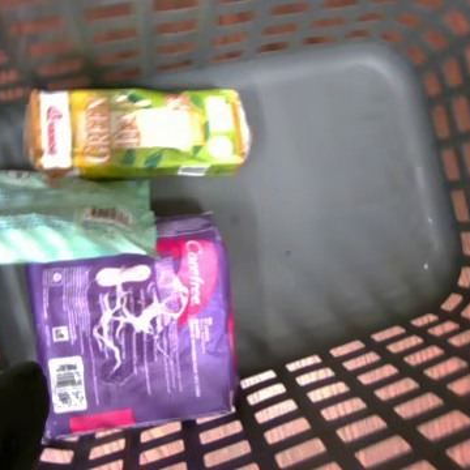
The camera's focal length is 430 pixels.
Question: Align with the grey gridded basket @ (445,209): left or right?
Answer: Easy: right.

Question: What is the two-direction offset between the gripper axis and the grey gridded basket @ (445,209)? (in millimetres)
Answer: It's 156 mm to the right and 66 mm down in the gripper's frame.

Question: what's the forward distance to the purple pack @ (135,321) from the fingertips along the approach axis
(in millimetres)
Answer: Roughly 132 mm ahead of the tips.

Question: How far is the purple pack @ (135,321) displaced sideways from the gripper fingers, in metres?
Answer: Just about 0.075 m to the left.

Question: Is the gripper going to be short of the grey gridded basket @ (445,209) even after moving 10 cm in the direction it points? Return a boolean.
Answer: True

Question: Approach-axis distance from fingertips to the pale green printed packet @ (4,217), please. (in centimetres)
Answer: Approximately 13.8 cm.

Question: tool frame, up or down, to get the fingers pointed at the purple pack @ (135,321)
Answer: For pointing at the purple pack @ (135,321), the required vertical shift in the tool frame is down.

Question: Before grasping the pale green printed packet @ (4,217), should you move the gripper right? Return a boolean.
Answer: False

